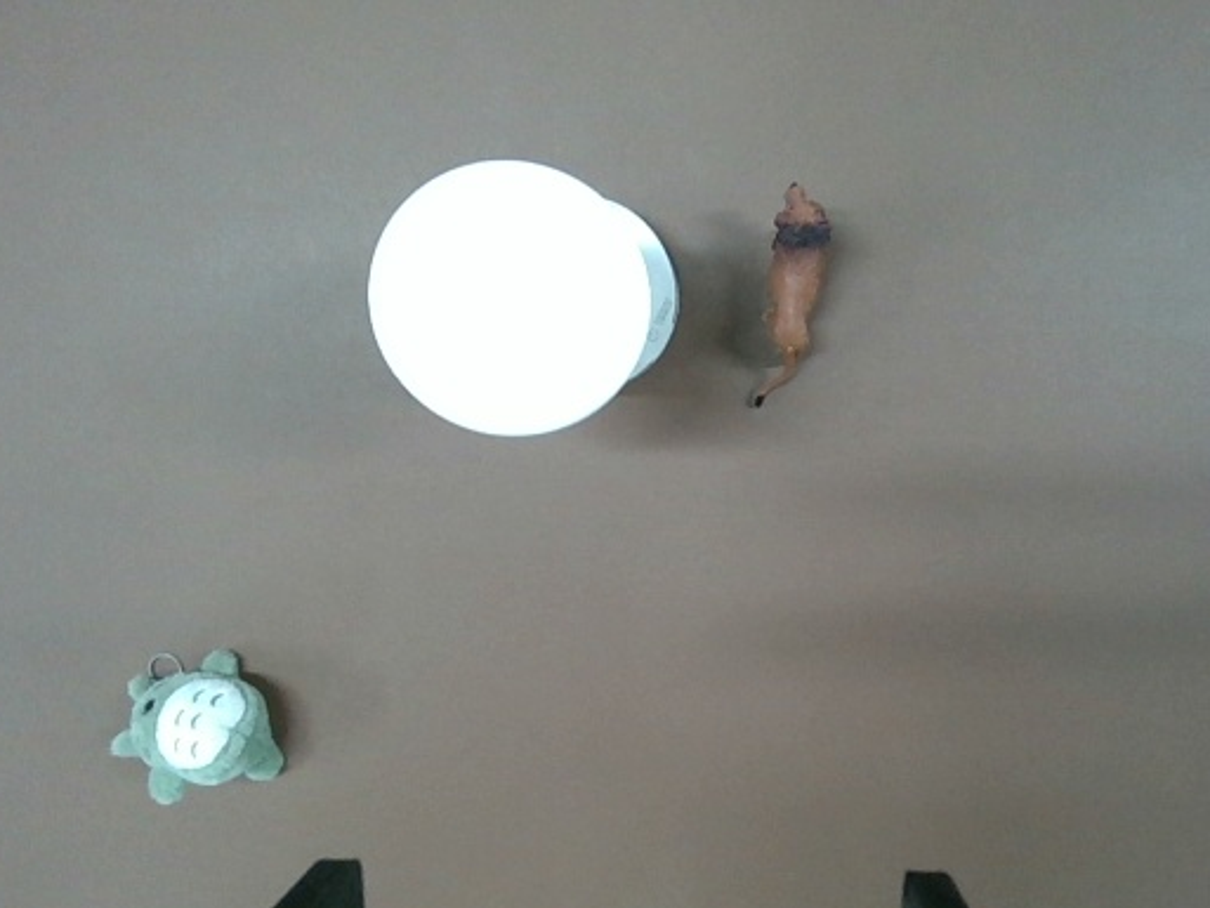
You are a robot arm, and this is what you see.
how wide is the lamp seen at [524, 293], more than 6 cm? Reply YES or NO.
YES

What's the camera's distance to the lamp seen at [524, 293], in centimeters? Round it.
Roughly 38 cm

